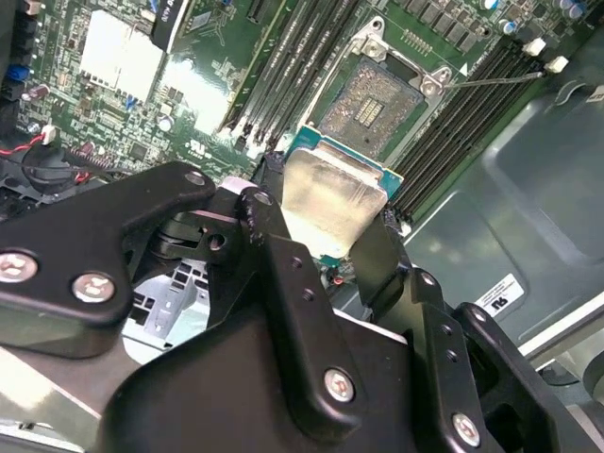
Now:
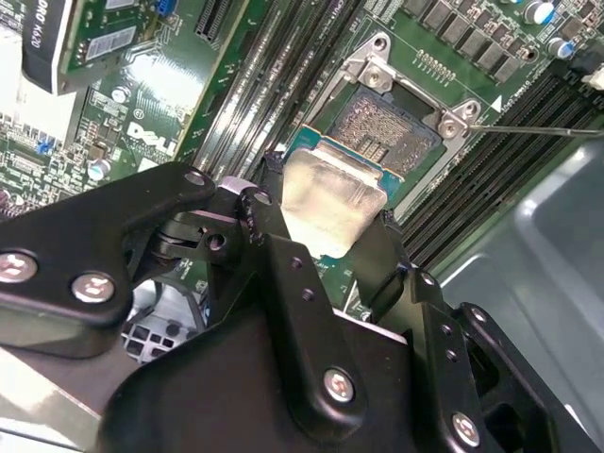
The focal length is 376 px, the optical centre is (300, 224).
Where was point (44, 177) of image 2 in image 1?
[123, 131]
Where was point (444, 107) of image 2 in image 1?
[424, 71]
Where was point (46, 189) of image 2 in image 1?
[123, 140]
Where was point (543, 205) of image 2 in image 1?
[503, 150]
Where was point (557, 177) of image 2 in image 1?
[512, 127]
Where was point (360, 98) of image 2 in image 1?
[363, 65]
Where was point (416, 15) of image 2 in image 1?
[402, 4]
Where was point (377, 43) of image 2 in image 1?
[374, 25]
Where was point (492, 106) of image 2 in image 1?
[460, 71]
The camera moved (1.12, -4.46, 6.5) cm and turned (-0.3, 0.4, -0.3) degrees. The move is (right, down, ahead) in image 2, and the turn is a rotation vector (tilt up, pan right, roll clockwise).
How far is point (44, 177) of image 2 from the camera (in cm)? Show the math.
Match in image 1: (123, 131)
Lens distortion: small
With the camera's turn undone = (123, 131) rotated by (0.3, -0.4, 0.3) degrees = (120, 128)
Shift in x = 120 - 44 = 76 px
Pixels from centre = 120 - 300 = -180 px
Depth = (focal length · move right - pixels from centre · move ahead) / shift = (376 · 1.12 - (-180) · 6.5) / 76 = (421.12 - (-1170)) / 76 = 1591.12 / 76 = 20.9 cm
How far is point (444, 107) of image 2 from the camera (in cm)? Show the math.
Match in image 1: (424, 71)
Lens distortion: small
With the camera's turn undone = (424, 71) rotated by (0.3, -0.4, 0.3) degrees = (422, 70)
Shift in y = 70 - 107 = -37 px
Pixels from centre = 70 - 224 = -154 px
Depth = (focal length · move down - pixels from centre · move ahead) / shift = (376 · (-4.46) - (-154) · 6.5) / (-37) = (-1676.96 - (-1001)) / (-37) = -675.96 / (-37) = 18.3 cm
